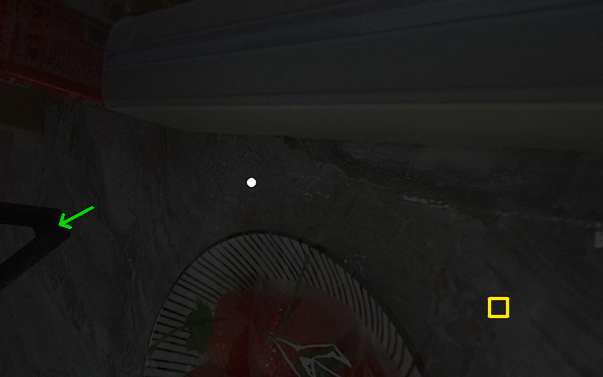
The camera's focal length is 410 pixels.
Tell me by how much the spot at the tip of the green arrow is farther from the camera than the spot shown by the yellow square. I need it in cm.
The spot at the tip of the green arrow sits deeper in the scene than the spot shown by the yellow square, by 6.4 centimeters.

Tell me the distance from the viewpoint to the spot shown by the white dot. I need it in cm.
The camera sees the spot shown by the white dot at a depth of 26.8 centimeters.

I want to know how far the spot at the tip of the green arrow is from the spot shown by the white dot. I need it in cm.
In the real scene, the spot at the tip of the green arrow and the spot shown by the white dot are separated by 10.7 centimeters, point to point.

